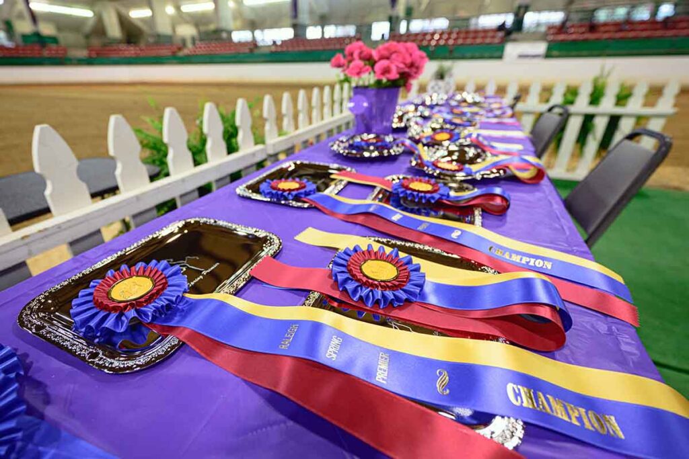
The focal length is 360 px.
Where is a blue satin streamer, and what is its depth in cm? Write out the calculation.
Location: (480, 246)
Endpoints: (311, 196), (631, 295)
Size in pixels = sqrt((631 - 311)^2 + (295 - 196)^2) = 335 px
Actual size: about 45.9 cm
Depth = focal length * actual size / size in pixels = 360 * 45.9 / 335 = 49.3 cm
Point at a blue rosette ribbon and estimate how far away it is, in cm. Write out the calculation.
Location: (127, 302)
Endpoints: (74, 327), (184, 275)
Size in pixels = sqrt((184 - 74)^2 + (327 - 275)^2) = 122 px
Actual size: about 11.7 cm
Depth = focal length * actual size / size in pixels = 360 * 11.7 / 122 = 34.5 cm
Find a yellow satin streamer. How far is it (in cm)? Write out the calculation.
Location: (501, 238)
Endpoints: (334, 195), (624, 280)
Size in pixels = sqrt((624 - 334)^2 + (280 - 195)^2) = 302 px
Actual size: about 40.8 cm
Depth = focal length * actual size / size in pixels = 360 * 40.8 / 302 = 48.6 cm
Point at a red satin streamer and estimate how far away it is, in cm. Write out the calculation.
Location: (502, 267)
Endpoints: (307, 198), (637, 314)
Size in pixels = sqrt((637 - 307)^2 + (314 - 198)^2) = 350 px
Actual size: about 40.9 cm
Depth = focal length * actual size / size in pixels = 360 * 40.9 / 350 = 42.1 cm
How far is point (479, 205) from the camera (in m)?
0.61
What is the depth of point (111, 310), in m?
0.34
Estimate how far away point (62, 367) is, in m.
0.32
